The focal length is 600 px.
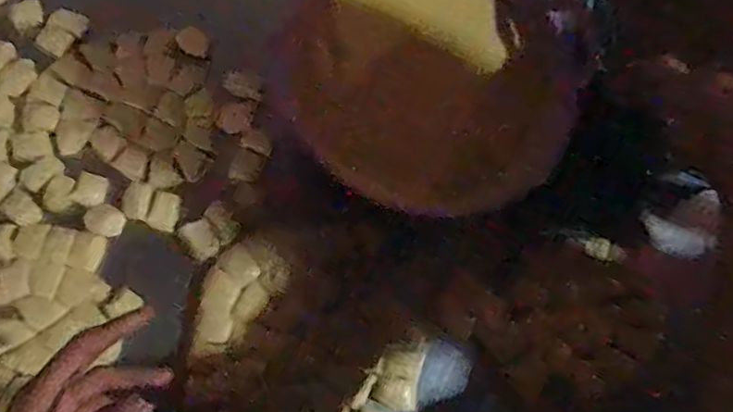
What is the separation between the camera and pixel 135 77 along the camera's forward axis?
61.7 centimetres

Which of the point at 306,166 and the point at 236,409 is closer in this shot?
the point at 236,409

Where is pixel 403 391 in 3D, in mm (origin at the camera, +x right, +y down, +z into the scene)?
(32, 180, 601)

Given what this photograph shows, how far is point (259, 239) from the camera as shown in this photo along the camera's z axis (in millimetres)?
605

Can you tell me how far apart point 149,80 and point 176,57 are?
0.040 meters

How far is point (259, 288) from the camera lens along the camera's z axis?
589 millimetres

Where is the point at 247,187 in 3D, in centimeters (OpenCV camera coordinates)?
(-12.7, -1.9, 61.6)

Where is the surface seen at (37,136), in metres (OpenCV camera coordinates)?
(-0.348, -0.073, 0.580)

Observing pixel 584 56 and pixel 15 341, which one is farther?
pixel 584 56

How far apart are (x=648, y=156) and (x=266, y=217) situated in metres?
0.377

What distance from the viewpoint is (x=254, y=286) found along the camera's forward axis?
1.933 ft

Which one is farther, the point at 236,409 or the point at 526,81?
the point at 526,81

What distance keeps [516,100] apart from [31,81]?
510 mm

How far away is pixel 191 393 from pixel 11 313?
19.1cm

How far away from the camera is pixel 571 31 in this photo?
62.9 cm

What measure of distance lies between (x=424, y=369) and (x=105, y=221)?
1.147ft

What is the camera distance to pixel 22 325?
0.530 meters

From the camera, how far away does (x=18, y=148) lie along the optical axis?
57.0 centimetres

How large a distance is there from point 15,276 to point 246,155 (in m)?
0.262

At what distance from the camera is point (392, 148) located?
2.051 ft

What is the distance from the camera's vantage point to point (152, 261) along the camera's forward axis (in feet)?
1.885
